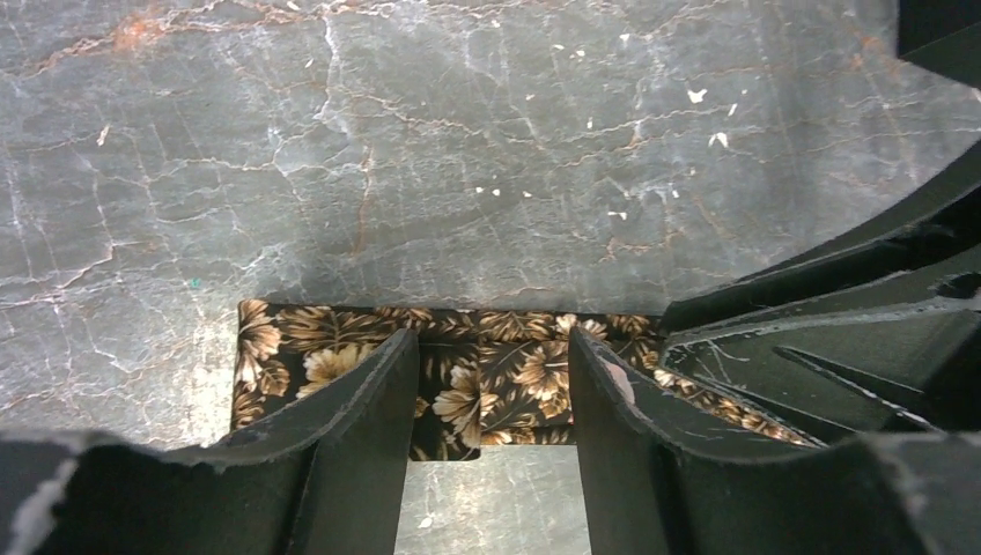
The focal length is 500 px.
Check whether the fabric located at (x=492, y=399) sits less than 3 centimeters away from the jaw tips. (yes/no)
No
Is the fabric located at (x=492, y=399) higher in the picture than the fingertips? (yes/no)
No
